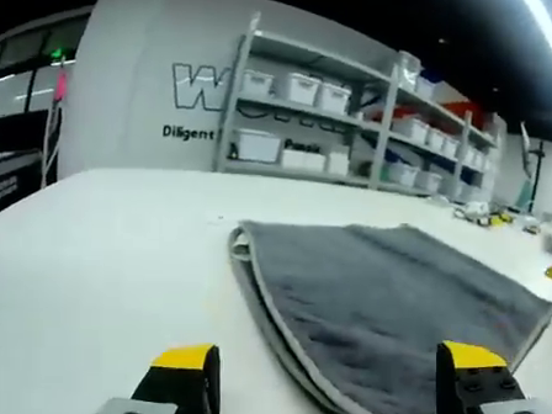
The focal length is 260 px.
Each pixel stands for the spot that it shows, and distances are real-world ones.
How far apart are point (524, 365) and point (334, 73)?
2929 millimetres

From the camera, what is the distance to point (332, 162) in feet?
8.877

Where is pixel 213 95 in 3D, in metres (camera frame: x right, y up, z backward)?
(-0.668, 1.131, -2.454)

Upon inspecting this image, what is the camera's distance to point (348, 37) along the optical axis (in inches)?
105.24

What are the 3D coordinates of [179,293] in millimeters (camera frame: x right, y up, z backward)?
(-87, -72, -208)

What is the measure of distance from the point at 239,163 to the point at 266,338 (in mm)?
2141

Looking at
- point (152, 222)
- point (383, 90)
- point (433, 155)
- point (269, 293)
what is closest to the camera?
point (269, 293)

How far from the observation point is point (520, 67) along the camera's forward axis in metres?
1.924

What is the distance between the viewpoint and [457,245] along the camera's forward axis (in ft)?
1.541

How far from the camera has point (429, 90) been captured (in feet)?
8.598

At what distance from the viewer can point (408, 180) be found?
291.5 centimetres

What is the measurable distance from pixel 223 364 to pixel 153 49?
284.5 cm

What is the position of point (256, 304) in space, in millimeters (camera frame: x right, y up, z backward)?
(-18, -80, -205)

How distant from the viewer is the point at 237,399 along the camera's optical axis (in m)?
0.113

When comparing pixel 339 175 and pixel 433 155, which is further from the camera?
pixel 433 155

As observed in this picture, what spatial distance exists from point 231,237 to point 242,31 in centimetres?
278.2

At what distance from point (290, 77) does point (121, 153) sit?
1736mm

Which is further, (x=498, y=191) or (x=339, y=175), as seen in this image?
(x=498, y=191)

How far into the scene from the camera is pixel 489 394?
0.045 m

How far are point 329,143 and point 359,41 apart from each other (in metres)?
1.447

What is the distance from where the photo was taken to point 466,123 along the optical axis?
281.2 cm

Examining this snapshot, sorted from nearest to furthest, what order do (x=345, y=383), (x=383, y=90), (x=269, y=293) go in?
(x=345, y=383)
(x=269, y=293)
(x=383, y=90)

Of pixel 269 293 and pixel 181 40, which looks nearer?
pixel 269 293
